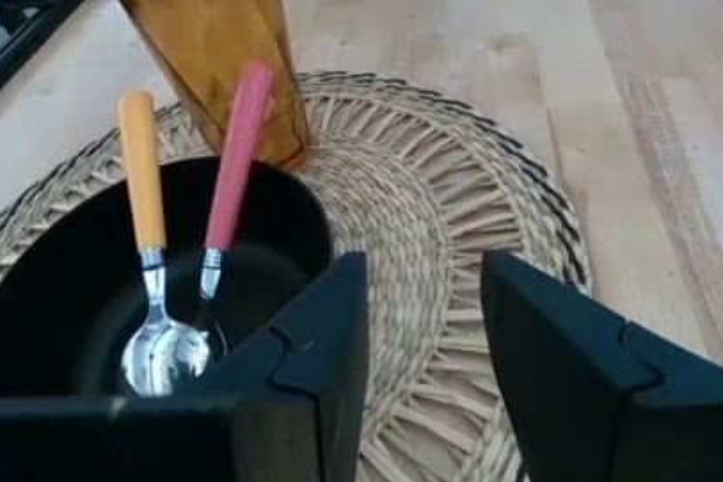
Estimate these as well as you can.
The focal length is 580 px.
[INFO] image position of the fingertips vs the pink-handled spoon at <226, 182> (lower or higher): Lower
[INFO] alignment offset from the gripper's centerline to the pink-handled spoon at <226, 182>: Left by 79 mm, then down by 46 mm
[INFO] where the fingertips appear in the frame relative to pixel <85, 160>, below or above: Below
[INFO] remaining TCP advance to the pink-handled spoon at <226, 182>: 165 mm
